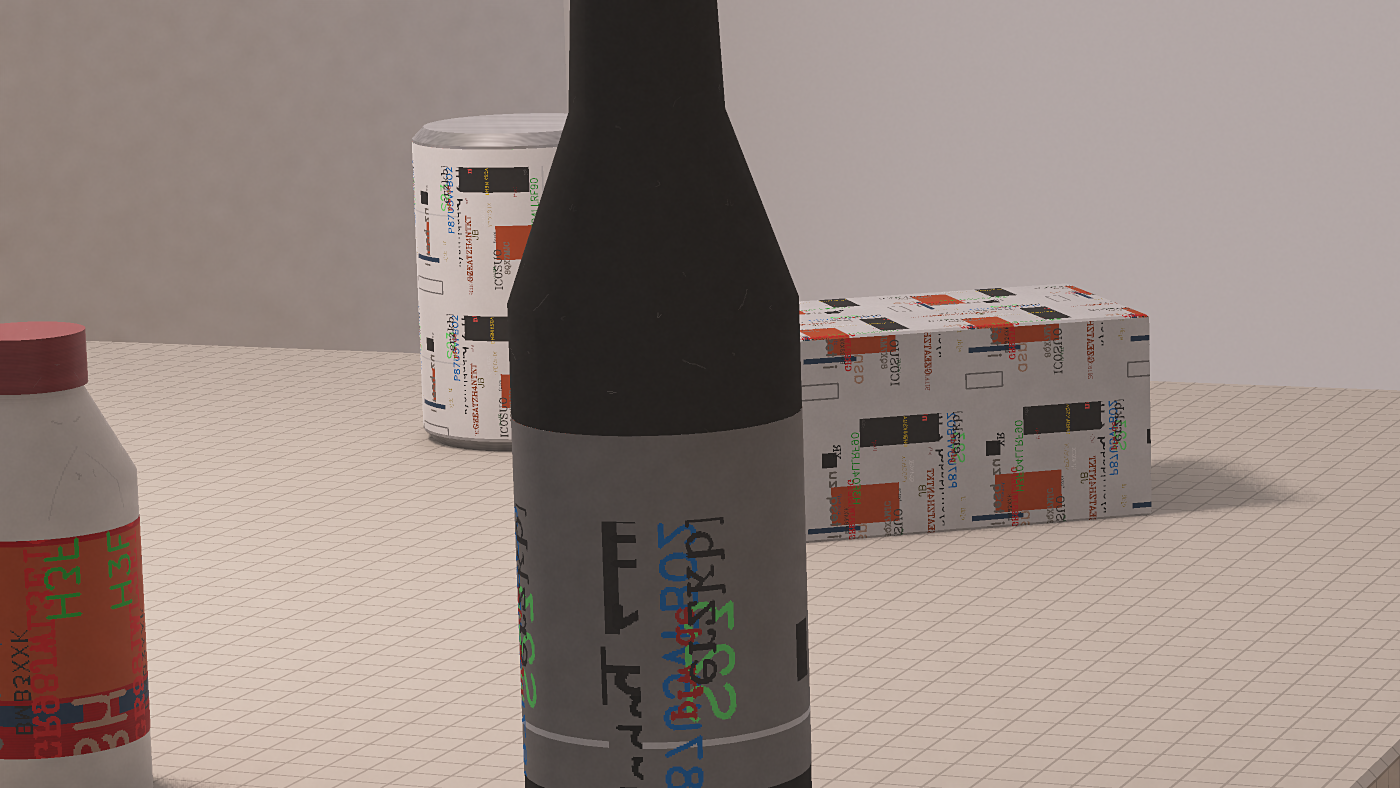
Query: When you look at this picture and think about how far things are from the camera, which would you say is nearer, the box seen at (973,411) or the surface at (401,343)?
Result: the box seen at (973,411)
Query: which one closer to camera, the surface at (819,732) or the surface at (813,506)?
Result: the surface at (819,732)
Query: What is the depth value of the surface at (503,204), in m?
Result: 1.49m
